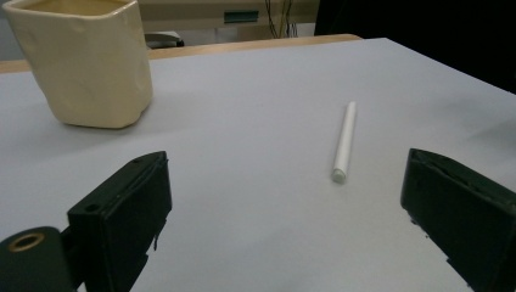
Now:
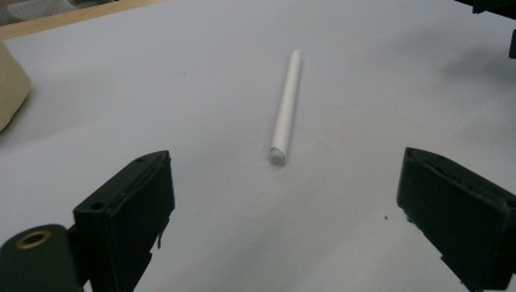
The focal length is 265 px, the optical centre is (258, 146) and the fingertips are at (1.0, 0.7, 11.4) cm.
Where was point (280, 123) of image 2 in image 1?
[341, 152]
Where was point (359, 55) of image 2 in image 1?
[405, 112]
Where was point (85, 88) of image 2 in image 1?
[189, 104]
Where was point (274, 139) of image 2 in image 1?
[336, 162]
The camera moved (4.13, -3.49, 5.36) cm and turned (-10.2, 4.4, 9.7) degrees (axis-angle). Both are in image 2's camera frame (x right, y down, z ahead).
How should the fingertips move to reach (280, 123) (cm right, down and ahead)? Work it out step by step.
Same point in image 1: (341, 152)
Lens distortion: small
Without the rotation = (341, 152) rotated by (10.2, -4.4, -9.7) degrees = (316, 93)
Shift in x = 316 - 280 = 36 px
Pixels from centre = 316 - 258 = 58 px
Depth = (focal length * move right - pixels from centre * move ahead) / shift = (265 * 4.13 - 58 * 5.36) / 36 = (1094.45 - 310.88) / 36 = 783.57 / 36 = 21.8 cm
Right of the camera = (x - centre x) * depth / focal length = (280 - 258) * 21.8 / 265 = 1.8 cm
Down from the camera = (y - centre y) * depth / focal length = (123 - 146) * 21.8 / 265 = -1.9 cm
From the fingertips = (right, down, depth) - fingertips = (1.8, -1.9, 21.8) - (1.0, 0.7, 11.4) = (0.8, -2.6, 10.4) cm
Between the fingers? no
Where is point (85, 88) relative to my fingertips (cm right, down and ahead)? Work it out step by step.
Same point in image 1: (189, 104)
Lens distortion: small
Without the rotation = (189, 104) rotated by (10.2, -4.4, -9.7) degrees = (153, 67)
Shift in x = 153 - 85 = 68 px
Pixels from centre = 153 - 258 = -105 px
Depth = (focal length * move right - pixels from centre * move ahead) / shift = (265 * 4.13 - (-105) * 5.36) / 68 = (1094.45 - (-562.8)) / 68 = 1657.25 / 68 = 24.4 cm
Right of the camera ≈ -16.1 cm
Down from the camera ≈ -5.4 cm
From the fingertips = (right, down, depth) - fingertips = (-16.1, -5.4, 24.4) - (1.0, 0.7, 11.4) = (-17.1, -6.1, 13.0) cm
Between the fingers? no
